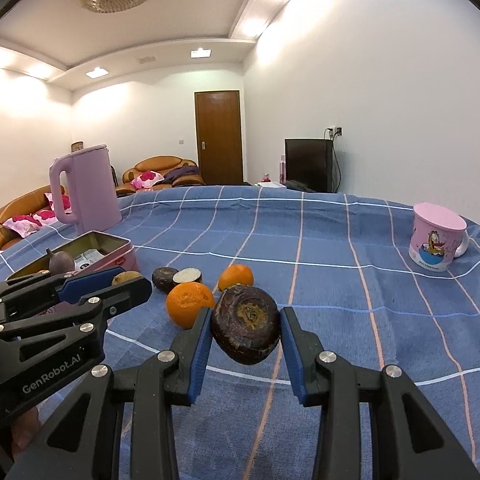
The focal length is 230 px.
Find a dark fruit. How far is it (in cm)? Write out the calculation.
Position in the image: (244, 319)
Endpoints: (216, 304), (276, 344)
Apparent size = √((276 - 216)² + (344 - 304)²) = 72 px
True size ≈ 3.6 cm
Depth = focal length × true size / apparent size = 230 × 3.6 / 72 = 11.5 cm
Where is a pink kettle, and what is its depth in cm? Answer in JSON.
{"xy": [91, 187], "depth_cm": 43.5}
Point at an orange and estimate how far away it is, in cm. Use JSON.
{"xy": [185, 300], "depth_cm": 19.5}
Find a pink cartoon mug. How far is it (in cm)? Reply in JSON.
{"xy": [435, 232], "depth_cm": 24.1}
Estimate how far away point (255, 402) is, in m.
0.136
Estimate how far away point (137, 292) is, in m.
0.135
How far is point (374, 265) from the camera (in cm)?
28.6
